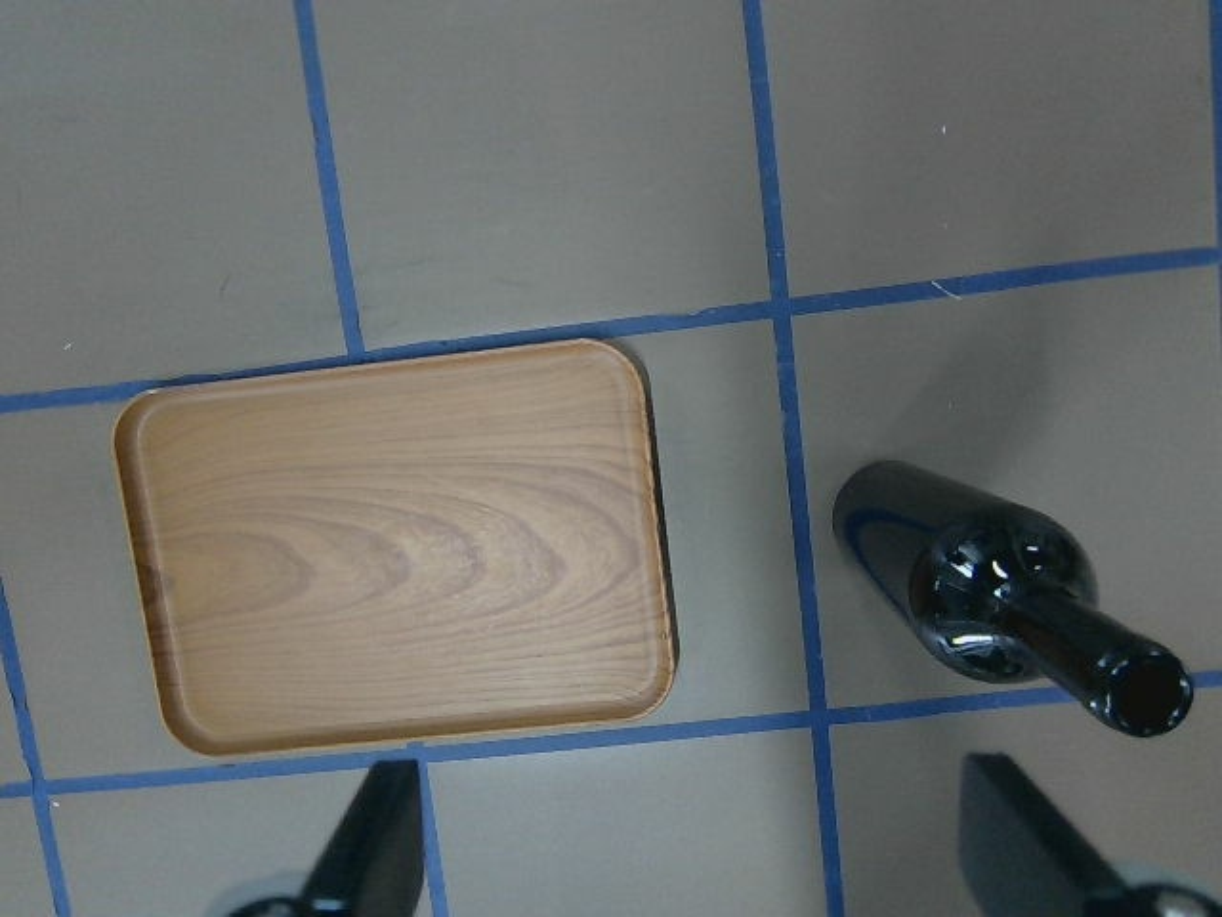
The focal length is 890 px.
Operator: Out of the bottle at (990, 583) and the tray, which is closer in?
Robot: The bottle.
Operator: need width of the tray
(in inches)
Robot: 12.3 inches.
